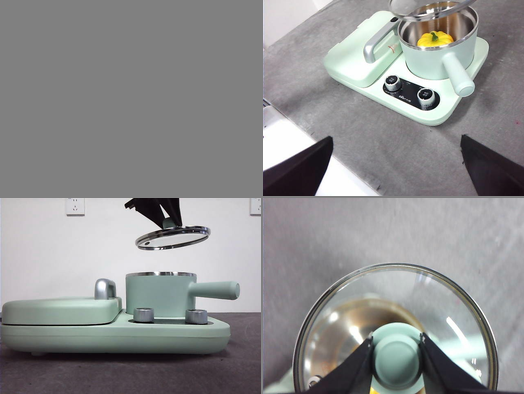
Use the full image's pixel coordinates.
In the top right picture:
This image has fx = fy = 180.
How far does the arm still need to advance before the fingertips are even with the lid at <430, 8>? Approximately 340 mm
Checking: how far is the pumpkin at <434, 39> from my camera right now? Approximately 388 mm
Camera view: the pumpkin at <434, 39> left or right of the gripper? Right
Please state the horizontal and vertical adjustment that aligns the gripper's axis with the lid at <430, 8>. Right 72 mm, up 107 mm
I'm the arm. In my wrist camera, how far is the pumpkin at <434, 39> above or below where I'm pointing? Up 46 mm
